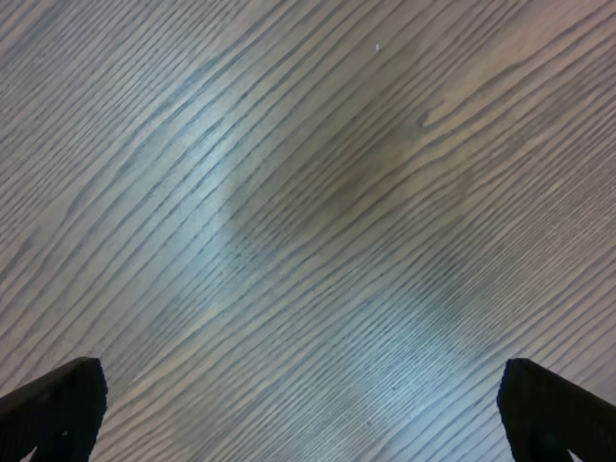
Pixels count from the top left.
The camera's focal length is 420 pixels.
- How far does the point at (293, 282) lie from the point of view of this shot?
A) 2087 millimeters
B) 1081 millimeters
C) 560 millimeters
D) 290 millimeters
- D)
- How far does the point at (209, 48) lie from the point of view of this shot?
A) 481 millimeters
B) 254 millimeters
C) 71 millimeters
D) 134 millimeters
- B)
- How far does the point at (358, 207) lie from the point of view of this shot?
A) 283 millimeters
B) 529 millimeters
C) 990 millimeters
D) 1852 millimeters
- A)
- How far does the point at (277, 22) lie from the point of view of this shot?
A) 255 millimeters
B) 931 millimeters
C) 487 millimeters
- A)
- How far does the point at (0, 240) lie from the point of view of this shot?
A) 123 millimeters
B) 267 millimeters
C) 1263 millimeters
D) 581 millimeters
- B)
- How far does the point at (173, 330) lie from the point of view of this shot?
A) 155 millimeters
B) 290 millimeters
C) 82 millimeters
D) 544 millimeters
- B)
